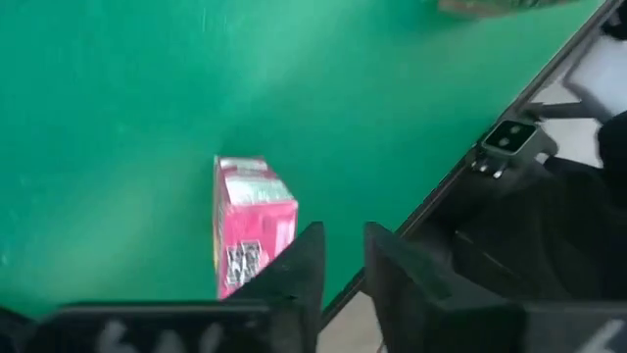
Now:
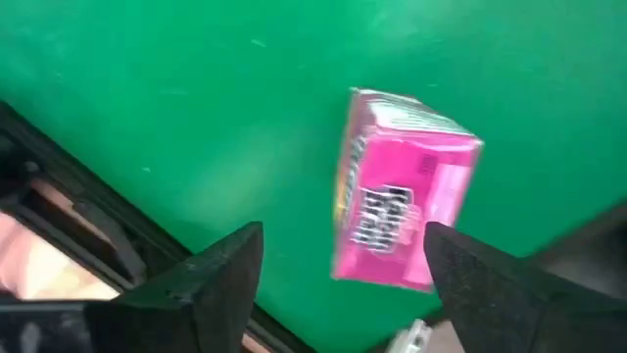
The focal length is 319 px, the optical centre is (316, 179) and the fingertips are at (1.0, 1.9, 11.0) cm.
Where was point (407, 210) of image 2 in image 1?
[259, 258]
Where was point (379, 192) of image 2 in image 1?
[238, 249]
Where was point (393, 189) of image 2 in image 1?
[247, 246]
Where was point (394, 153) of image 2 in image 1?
[243, 221]
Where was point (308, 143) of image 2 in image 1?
[181, 205]
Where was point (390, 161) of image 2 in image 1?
[242, 227]
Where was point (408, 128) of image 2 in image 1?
[250, 203]
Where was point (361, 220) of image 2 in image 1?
[229, 271]
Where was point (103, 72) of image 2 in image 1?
out of view
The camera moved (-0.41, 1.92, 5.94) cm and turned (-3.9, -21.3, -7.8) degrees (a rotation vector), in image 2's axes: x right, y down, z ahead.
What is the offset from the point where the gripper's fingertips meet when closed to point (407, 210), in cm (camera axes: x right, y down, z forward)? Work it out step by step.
Match in image 1: (259, 258)
Lens distortion: small
With the camera's turn undone = (259, 258) rotated by (3.9, 21.3, 7.8) degrees = (370, 235)
Parallax in x = 370 - 407 = -37 px
Pixels from centre = 370 - 316 = 54 px
Depth = (focal length * move right - pixels from centre * move ahead) / parallax = (319 * (-0.41) - 54 * 5.94) / (-37) = (-130.79 - 320.76) / (-37) = -451.55 / (-37) = 12.2 cm
Right of the camera = (x - centre x) * depth / focal length = (407 - 316) * 12.2 / 319 = 3.5 cm
Down from the camera = (y - centre y) * depth / focal length = (210 - 179) * 12.2 / 319 = 1.2 cm
Offset = (right, down, depth) - fingertips = (3.5, 1.2, 12.2) - (1.0, 1.9, 11.0) = (2.5, -0.7, 1.2) cm
Would the fingertips close on that exact spot? maybe
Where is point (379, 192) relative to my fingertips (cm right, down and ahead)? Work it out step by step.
Match in image 1: (238, 249)
Lens distortion: small
With the camera's turn undone = (238, 249) rotated by (3.9, 21.3, 7.8) degrees = (351, 222)
Parallax in y = 222 - 192 = 30 px
Pixels from centre = 222 - 179 = 43 px
Depth = (focal length * move down - pixels from centre * move ahead) / parallax = (319 * 1.92 - 43 * 5.94) / 30 = (612.48 - 255.42) / 30 = 357.06 / 30 = 11.9 cm
Right of the camera = (x - centre x) * depth / focal length = (379 - 316) * 11.9 / 319 = 2.4 cm
Down from the camera = (y - centre y) * depth / focal length = (192 - 179) * 11.9 / 319 = 0.5 cm
Offset = (right, down, depth) - fingertips = (2.4, 0.5, 11.9) - (1.0, 1.9, 11.0) = (1.4, -1.4, 0.9) cm
Would the fingertips close on that exact spot? maybe
